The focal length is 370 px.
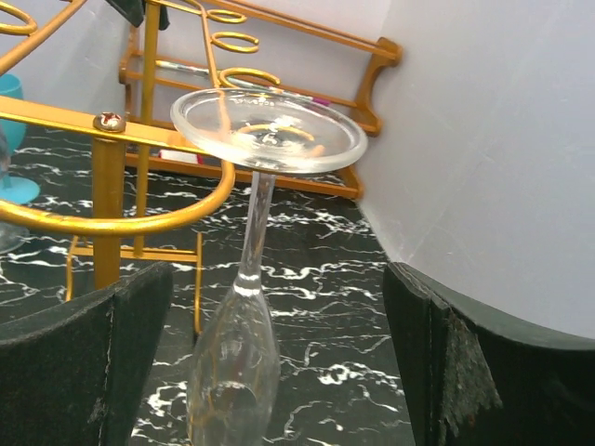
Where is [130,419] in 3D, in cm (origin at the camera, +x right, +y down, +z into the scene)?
(-5.0, 5.8, 10.8)

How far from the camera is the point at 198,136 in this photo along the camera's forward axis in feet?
0.367

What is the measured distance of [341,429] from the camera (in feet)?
1.301

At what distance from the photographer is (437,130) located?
2.005 feet

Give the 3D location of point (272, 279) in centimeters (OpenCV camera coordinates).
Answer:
(-3.8, 7.8, 54.5)

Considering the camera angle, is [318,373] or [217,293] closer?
[318,373]

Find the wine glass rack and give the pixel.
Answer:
(112, 223)

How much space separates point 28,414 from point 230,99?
0.114m

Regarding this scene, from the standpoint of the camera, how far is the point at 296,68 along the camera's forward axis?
78.2cm

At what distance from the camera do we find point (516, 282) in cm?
45.7

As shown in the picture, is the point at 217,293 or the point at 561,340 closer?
the point at 561,340

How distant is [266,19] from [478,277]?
1.874 feet

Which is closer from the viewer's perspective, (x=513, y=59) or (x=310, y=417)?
(x=310, y=417)

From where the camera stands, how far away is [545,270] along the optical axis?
42.5 centimetres

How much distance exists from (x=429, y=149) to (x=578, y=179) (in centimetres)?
25.2

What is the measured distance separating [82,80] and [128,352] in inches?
30.95

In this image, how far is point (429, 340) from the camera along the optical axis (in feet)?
0.337

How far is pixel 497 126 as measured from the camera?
1.647ft
